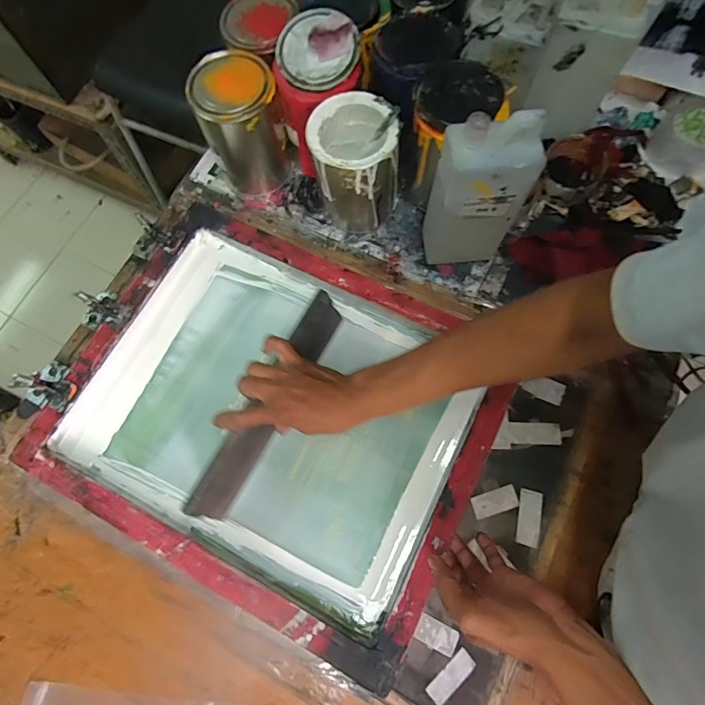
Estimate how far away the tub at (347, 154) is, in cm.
56.5
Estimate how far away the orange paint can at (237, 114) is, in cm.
58.9
